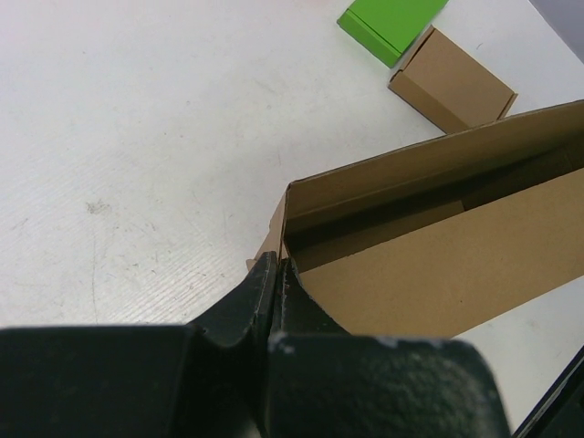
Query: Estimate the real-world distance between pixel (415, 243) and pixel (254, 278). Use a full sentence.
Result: The distance of pixel (415, 243) from pixel (254, 278) is about 0.112 m.
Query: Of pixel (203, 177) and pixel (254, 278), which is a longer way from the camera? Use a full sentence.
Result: Of the two, pixel (203, 177) and pixel (254, 278), the farther is pixel (203, 177).
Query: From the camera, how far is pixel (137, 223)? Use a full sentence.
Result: Seen from the camera, pixel (137, 223) lies at a depth of 0.343 m.
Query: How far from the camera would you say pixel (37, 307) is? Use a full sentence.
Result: The z-distance from the camera to pixel (37, 307) is 0.313 m.
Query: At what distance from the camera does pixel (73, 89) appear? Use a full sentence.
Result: Pixel (73, 89) has a depth from the camera of 0.356 m.
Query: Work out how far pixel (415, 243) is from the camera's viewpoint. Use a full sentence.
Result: From where the picture was taken, pixel (415, 243) is about 0.193 m away.
